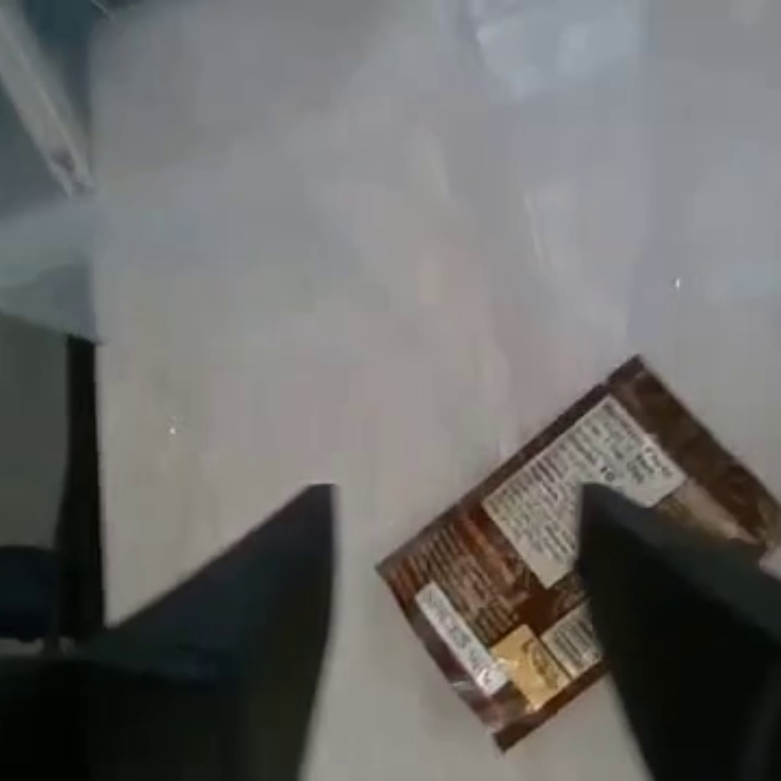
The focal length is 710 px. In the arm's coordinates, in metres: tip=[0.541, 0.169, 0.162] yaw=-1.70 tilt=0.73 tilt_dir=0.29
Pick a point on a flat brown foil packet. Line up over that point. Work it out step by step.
Flat brown foil packet: pixel (541, 521)
Where the gripper would land: (577, 564)
Error right in the image ≈ -0.012 m
Error up in the image ≈ 0.016 m
Image right, in the arm's axes = (cos(yaw), sin(yaw)) = (cos(-1.70), sin(-1.70)) = (-0.129, -0.992)
Image up, in the arm's axes = (-sin(yaw), cos(yaw)) = (0.992, -0.129)
Move = error right × image right + error up × image up = -0.012 × (-0.129, -0.992) + 0.016 × (0.992, -0.129) = (0.017, 0.010) m
New position = tip + move = (0.541, 0.169) + (0.017, 0.010) = (0.558, 0.179) m
Distance to move = √(0.017² + 0.010²) = 0.01972 m
Lined up to begin with (within 0.02 m)? 0.01972 < 0.02, so yes
